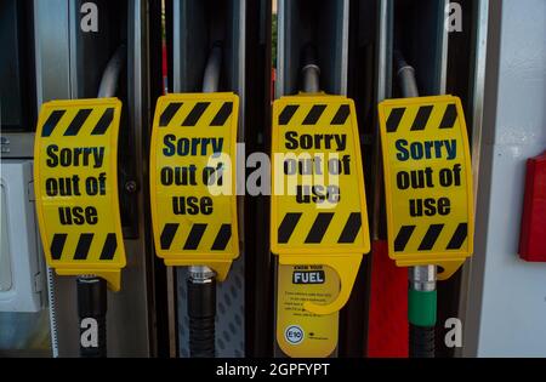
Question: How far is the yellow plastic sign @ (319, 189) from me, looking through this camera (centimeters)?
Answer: Estimated at 80.1 centimeters.

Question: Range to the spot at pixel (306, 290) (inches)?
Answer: 32.9 inches or so.

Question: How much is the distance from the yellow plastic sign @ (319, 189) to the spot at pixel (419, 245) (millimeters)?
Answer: 139 millimeters or so.

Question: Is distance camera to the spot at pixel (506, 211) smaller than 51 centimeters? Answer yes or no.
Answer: No.

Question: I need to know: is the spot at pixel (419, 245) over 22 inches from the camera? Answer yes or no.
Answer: Yes.

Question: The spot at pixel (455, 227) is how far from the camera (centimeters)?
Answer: The depth is 81.0 centimeters.

